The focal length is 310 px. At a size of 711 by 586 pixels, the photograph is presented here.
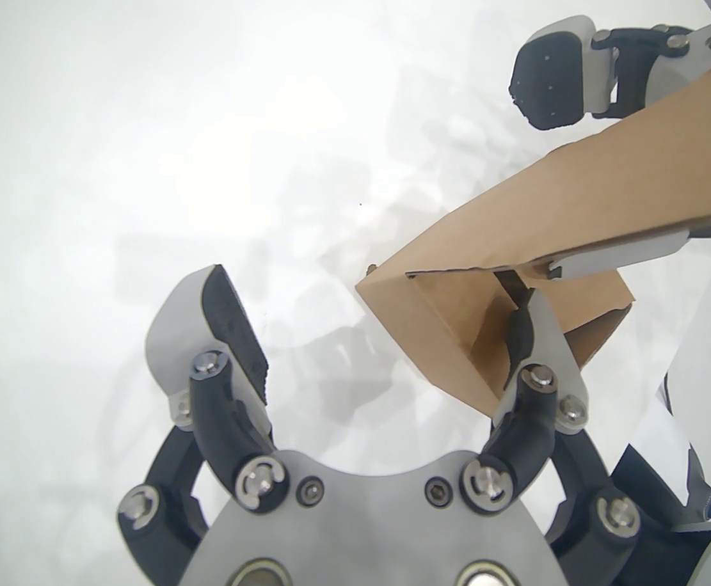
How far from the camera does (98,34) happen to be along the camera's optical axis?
0.15 m

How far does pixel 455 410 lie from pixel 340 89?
0.21m

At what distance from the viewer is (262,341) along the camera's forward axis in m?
0.17

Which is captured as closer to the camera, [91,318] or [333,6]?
[91,318]

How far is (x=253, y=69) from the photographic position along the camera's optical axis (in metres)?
0.17

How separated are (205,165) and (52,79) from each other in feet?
0.29

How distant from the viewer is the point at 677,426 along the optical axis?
1.919ft

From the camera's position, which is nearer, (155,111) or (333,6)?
(155,111)

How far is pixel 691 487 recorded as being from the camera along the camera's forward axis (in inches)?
22.41

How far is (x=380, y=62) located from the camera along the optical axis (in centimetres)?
18.9

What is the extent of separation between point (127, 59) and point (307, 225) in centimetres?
13.1

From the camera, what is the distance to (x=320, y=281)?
0.583 ft

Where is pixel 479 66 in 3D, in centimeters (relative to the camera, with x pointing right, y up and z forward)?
(9.0, 16.7, 20.5)

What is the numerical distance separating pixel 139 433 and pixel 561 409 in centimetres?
18.3

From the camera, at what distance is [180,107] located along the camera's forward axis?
6.39 inches

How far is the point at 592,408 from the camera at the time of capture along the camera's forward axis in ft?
0.71

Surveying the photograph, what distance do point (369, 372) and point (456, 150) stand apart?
0.16 metres

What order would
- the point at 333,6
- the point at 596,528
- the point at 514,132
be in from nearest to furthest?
the point at 596,528, the point at 333,6, the point at 514,132

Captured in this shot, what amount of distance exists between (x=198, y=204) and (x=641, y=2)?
18.62 inches

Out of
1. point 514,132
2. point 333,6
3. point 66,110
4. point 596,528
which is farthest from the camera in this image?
point 514,132

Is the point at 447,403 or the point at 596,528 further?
the point at 447,403

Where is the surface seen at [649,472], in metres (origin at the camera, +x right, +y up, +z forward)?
(0.569, -0.354, 0.531)

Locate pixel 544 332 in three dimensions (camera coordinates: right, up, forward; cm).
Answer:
(5.9, -1.2, 9.1)
